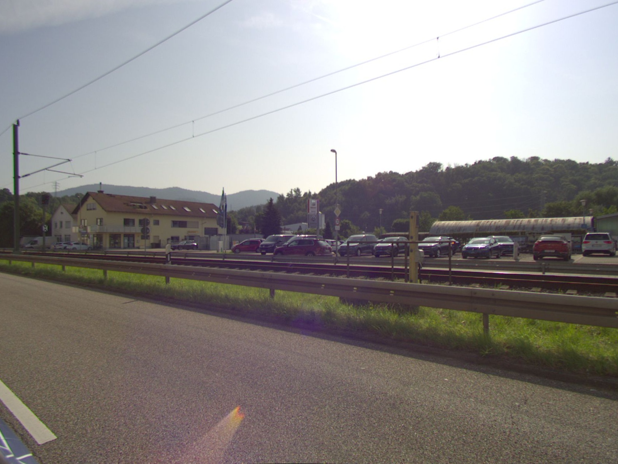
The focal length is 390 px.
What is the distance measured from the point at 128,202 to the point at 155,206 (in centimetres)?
530

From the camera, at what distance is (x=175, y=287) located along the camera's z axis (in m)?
9.48

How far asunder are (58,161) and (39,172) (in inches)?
63.8

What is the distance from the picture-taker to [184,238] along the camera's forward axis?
77.2 metres

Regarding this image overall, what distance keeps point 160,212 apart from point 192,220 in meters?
7.18

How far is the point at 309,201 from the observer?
3415 cm

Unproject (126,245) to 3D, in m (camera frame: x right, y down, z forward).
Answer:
(-32.40, 2.30, 67.36)

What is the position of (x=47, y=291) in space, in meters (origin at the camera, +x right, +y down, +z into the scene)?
(-7.87, 1.73, 11.39)

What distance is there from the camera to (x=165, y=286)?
1052cm

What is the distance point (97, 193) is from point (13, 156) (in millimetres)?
45724

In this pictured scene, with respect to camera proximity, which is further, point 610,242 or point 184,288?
point 610,242

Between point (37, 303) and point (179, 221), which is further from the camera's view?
point (179, 221)

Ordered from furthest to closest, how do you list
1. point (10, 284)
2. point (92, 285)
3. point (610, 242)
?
point (610, 242) > point (10, 284) > point (92, 285)

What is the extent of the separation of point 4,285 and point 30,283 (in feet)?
2.61

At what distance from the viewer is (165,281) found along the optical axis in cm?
1190

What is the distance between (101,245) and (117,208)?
6783 mm

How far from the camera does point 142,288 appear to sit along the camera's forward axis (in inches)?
397

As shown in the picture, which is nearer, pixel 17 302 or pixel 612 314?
pixel 612 314

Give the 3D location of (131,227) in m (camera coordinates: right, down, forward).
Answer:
(-32.01, -0.72, 68.37)

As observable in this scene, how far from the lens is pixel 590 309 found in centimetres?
432

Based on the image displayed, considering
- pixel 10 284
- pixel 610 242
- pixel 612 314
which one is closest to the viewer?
pixel 612 314

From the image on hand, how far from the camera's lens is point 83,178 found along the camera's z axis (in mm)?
30145

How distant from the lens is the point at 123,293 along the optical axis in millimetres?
10161
